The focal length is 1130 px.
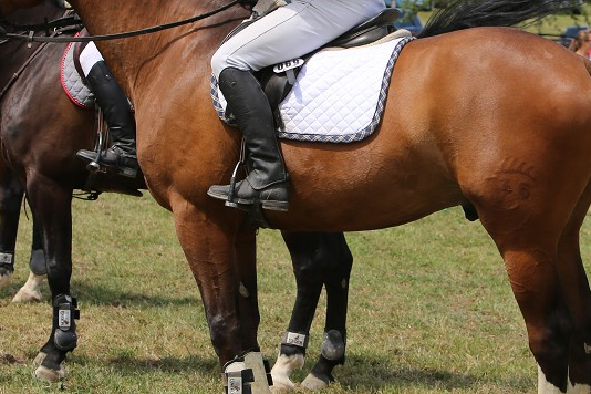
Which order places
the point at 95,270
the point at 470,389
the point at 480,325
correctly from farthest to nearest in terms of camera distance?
the point at 95,270 → the point at 480,325 → the point at 470,389

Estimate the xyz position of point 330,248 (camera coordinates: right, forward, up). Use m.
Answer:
(0.23, 7.38, -0.33)

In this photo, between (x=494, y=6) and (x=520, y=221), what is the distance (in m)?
1.42

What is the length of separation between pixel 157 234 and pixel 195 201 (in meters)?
6.58

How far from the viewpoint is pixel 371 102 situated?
5.21 m

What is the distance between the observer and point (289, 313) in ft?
29.6

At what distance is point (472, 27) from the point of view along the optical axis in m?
5.85

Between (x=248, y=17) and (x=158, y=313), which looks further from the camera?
(x=158, y=313)

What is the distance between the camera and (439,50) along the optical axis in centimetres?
521

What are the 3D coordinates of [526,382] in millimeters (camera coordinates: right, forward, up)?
(1481, 7257, -1188)

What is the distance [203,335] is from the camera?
827 cm

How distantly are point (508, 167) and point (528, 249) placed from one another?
15.8 inches

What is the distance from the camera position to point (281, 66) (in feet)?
17.9

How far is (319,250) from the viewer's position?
736 cm

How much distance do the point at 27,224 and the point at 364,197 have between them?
26.2ft

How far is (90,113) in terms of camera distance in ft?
24.8

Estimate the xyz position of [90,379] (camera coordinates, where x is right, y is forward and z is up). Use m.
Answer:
(-1.26, 7.14, -1.11)

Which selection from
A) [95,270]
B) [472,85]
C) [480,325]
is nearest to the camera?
[472,85]

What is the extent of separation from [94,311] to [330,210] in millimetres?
3912

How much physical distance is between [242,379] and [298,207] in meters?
0.92

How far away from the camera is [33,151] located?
7597mm

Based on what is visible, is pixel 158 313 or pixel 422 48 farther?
pixel 158 313

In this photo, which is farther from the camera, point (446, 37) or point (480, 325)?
point (480, 325)
